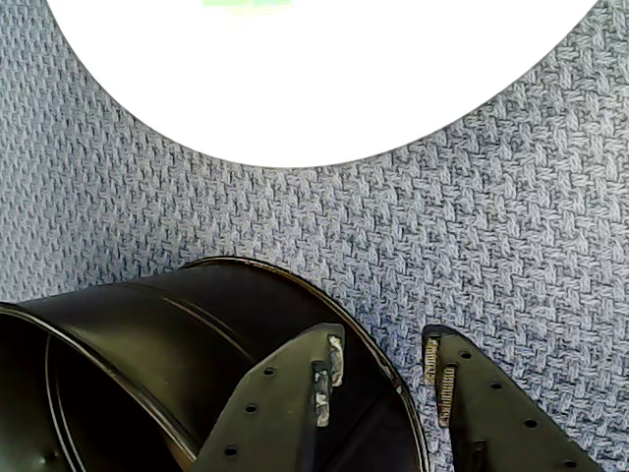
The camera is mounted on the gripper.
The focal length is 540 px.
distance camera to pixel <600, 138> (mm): 146
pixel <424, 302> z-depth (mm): 191
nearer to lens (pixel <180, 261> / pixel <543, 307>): pixel <543, 307>
